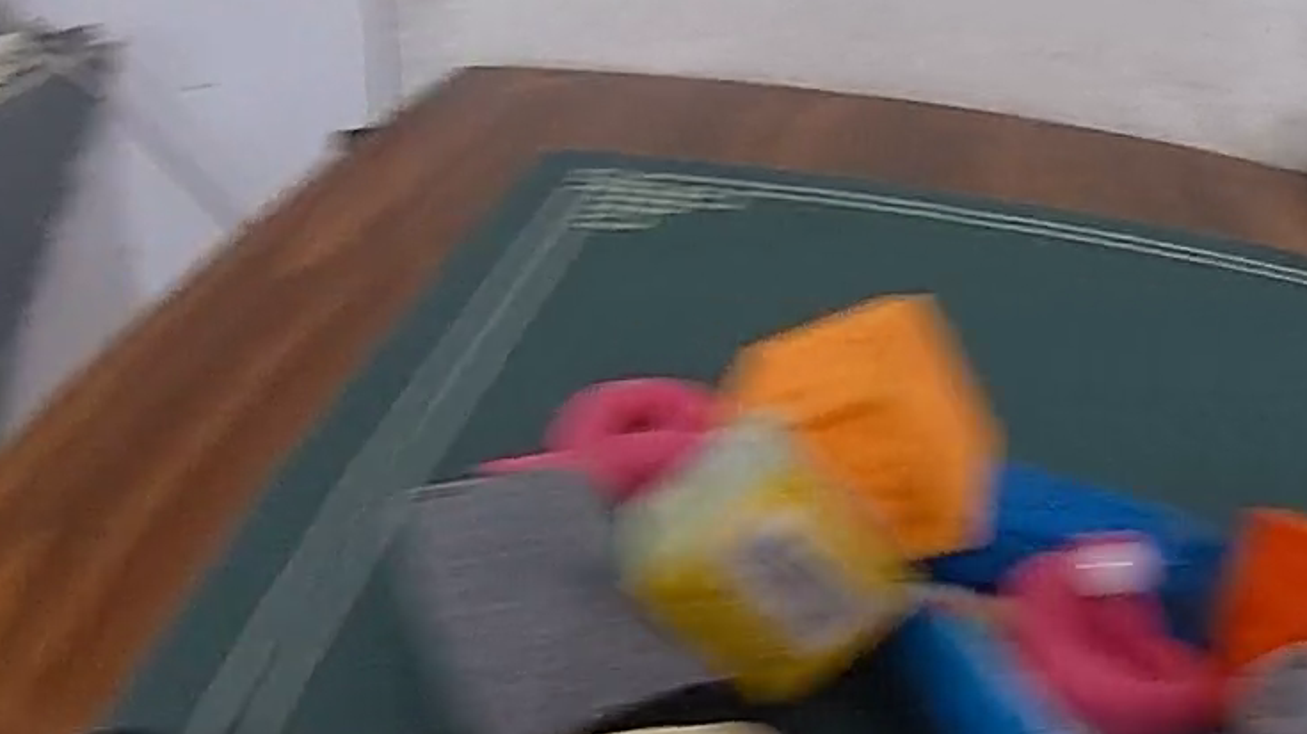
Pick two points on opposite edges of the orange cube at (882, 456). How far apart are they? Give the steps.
Physical span ≈ 7.4 cm
Endpoints: (818, 320), (929, 556)
Span in the image = sqrt((929 - 818)^2 + (556 - 320)^2) = 261 px
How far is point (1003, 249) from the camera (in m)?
0.51
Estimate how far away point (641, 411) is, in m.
0.34
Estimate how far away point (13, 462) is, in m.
0.34
